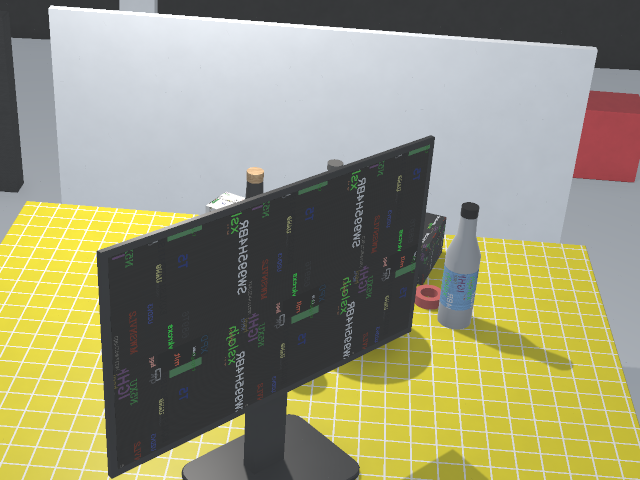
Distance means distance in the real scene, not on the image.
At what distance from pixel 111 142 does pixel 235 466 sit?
3.618 feet

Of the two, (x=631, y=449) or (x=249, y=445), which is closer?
(x=249, y=445)

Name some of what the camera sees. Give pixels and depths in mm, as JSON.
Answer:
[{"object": "bottle", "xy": [460, 272], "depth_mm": 1865}]

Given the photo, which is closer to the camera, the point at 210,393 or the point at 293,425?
the point at 210,393

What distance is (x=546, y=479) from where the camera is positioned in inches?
63.14

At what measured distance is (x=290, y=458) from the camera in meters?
1.596

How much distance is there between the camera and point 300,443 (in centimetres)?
162.5

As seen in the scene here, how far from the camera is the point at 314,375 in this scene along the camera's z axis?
5.059 feet

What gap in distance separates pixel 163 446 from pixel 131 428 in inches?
2.77

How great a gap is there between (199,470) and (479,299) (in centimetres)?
68.4

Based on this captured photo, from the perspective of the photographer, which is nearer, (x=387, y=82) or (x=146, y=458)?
(x=146, y=458)

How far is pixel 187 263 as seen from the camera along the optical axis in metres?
1.279

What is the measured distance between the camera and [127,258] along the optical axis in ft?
3.979

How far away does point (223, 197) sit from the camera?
2.146 m

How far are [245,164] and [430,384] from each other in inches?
34.43

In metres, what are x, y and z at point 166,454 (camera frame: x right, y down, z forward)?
(-0.225, 0.315, 1.602)

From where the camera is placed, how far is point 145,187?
251.9 cm

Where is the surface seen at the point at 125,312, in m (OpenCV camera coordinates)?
(-0.222, 0.083, 1.245)
